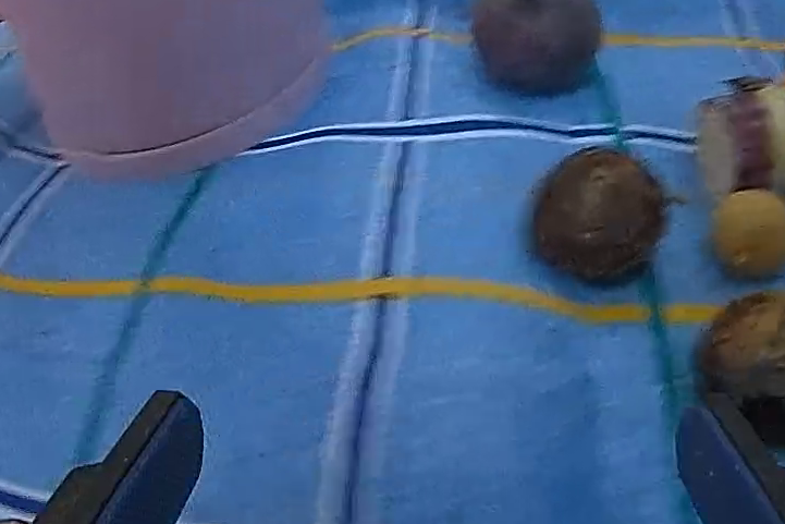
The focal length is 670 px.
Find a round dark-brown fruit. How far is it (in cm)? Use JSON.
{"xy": [601, 200], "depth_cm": 17.7}
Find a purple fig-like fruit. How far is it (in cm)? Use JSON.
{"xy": [535, 24], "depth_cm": 23.4}
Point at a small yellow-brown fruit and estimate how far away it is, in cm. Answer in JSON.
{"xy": [752, 220], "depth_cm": 17.0}
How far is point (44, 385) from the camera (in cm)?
16.6
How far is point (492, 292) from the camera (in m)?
0.181
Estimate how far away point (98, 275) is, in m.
0.200
